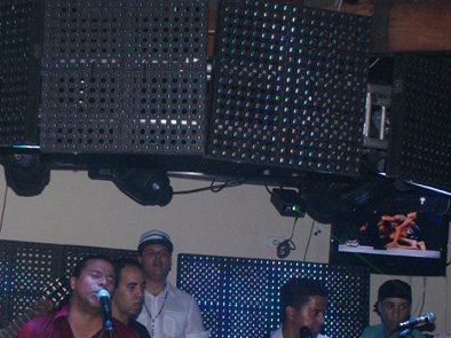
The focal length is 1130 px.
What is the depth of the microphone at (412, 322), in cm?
490.0
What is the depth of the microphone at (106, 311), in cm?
450.0
